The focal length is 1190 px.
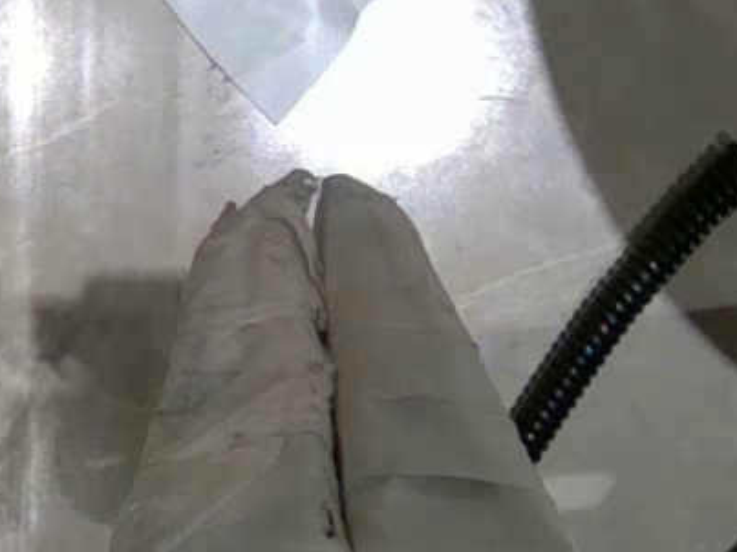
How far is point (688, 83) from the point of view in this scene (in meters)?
0.614

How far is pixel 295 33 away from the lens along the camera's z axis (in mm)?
576

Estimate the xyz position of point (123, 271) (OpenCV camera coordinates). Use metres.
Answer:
(-0.120, -0.003, 0.568)

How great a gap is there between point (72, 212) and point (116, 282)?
0.131 feet

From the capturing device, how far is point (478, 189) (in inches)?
23.64

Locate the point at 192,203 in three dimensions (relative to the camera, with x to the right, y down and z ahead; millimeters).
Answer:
(-87, -35, 571)

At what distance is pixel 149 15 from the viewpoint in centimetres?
56.5

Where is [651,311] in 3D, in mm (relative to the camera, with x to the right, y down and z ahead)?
(138, 18, 619)

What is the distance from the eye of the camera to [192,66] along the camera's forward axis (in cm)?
56.9

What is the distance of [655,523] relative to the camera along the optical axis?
2.062ft

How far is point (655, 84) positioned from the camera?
612 millimetres

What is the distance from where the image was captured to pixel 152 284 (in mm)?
570

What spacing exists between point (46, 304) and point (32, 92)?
103mm

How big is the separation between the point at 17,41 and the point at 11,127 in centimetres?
4.2

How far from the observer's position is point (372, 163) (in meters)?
0.589

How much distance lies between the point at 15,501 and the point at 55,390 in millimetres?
59

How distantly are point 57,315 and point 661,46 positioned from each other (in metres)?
0.324
